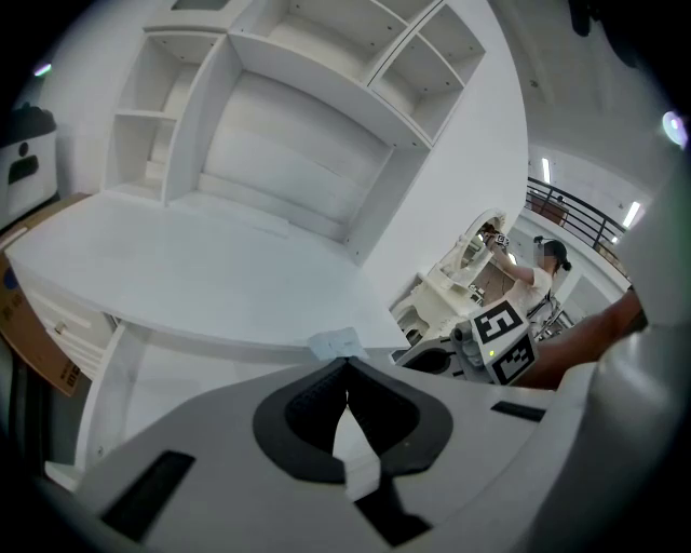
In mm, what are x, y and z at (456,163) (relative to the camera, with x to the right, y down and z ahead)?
(644, -664, 712)

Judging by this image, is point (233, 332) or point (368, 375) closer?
point (368, 375)

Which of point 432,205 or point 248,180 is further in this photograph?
point 432,205

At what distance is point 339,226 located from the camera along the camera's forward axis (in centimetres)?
75.3

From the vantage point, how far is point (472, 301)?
140.7 cm

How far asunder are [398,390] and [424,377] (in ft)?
0.061

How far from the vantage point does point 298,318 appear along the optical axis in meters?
0.283

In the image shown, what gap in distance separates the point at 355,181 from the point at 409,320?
1304 mm

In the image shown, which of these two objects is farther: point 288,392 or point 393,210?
point 393,210

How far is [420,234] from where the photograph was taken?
96.3cm

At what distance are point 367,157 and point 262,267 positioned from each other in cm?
63.5

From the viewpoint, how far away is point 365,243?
0.655 metres

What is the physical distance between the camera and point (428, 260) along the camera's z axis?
114.7 centimetres

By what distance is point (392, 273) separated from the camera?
3.594 ft

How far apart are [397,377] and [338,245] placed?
0.696 metres

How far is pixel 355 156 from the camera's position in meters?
0.594

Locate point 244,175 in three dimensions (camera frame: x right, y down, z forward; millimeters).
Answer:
(-383, -400, 511)
